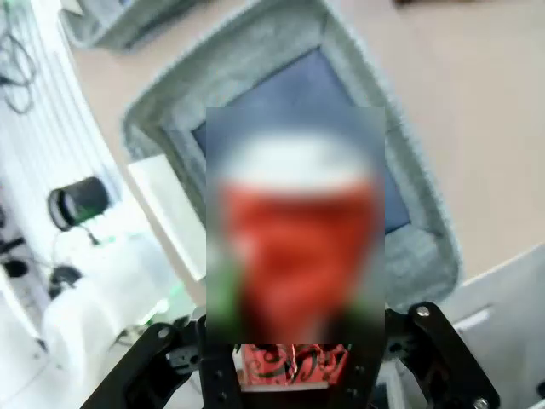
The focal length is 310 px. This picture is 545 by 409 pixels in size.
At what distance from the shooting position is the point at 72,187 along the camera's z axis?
0.485 m

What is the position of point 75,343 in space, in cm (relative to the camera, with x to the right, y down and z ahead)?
(-24.9, 16.9, 31.1)

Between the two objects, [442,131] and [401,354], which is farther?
[442,131]

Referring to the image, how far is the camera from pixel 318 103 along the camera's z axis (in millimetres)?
301

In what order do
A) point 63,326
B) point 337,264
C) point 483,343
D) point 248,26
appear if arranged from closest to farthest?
point 337,264, point 248,26, point 63,326, point 483,343

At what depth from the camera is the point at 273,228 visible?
0.098 m

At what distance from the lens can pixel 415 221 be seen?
30.3 centimetres

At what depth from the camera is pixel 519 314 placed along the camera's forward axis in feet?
3.884

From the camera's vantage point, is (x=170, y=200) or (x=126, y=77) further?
(x=126, y=77)

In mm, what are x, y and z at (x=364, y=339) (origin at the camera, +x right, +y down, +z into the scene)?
(29, 41, 91)

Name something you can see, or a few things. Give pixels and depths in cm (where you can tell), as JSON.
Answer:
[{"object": "red can", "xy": [294, 369]}, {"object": "CAN basket", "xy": [409, 196], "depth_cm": 29.8}]

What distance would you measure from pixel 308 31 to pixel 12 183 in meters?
0.778

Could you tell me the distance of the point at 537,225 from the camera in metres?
0.293

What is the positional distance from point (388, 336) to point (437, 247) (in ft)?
0.685

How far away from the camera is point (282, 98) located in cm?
30.5

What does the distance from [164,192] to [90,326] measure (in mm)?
234

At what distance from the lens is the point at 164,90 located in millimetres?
261

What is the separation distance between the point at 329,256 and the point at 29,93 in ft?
2.466
